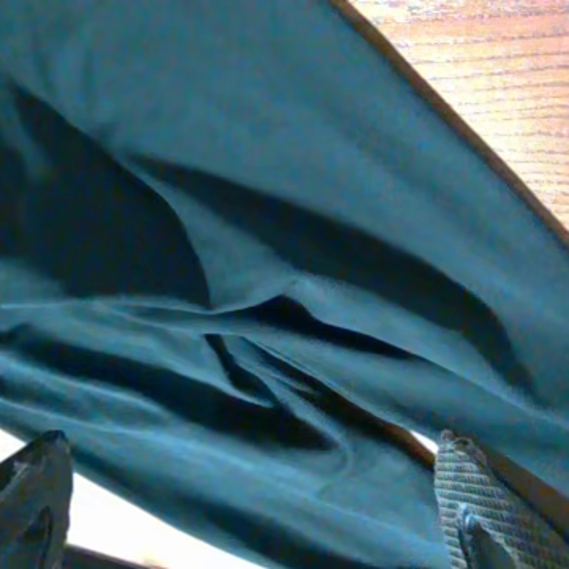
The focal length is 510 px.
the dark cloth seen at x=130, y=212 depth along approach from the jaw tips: 156 millimetres
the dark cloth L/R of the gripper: left
